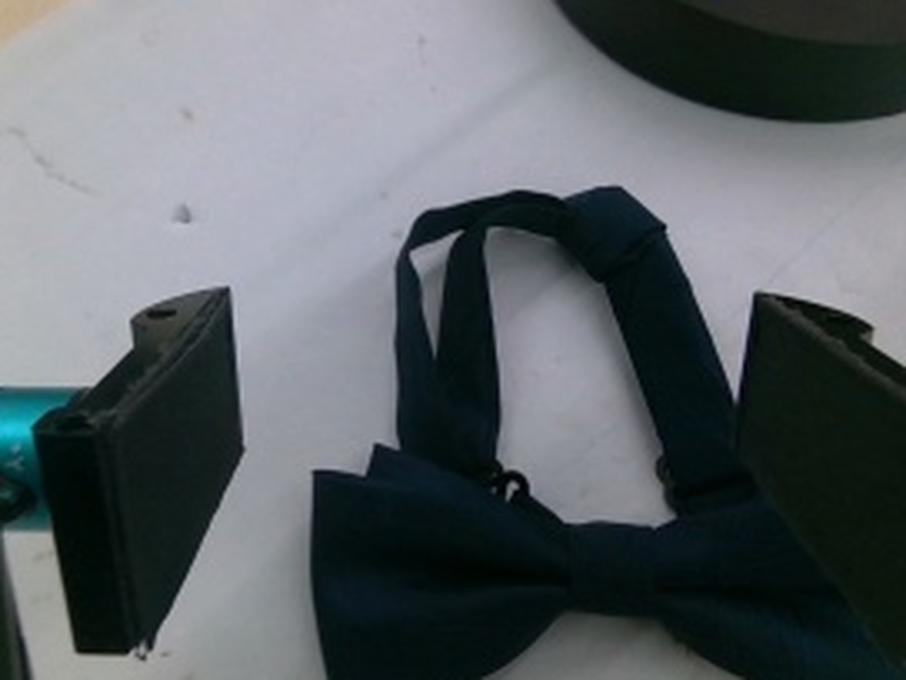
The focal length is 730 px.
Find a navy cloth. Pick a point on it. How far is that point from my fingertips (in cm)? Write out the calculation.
Where the fingertips would meet: at (478, 347), depth ≈ 11.4 cm
Navy cloth: at (454, 565), depth ≈ 14.2 cm
Forward = object depth - fingertip depth = 14.2 - 11.4 = 2.8 cm
Right of the fingertips ≈ -0.2 cm
Down from the fingertips ≈ 4.5 cm
Straight-line distance = √(forward² + right² + down²) = √(2.8² + (-0.2)² + 4.5²) = 5.3 cm
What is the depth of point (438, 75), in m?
0.20
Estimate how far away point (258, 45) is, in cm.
21.5
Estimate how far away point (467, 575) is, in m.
0.14
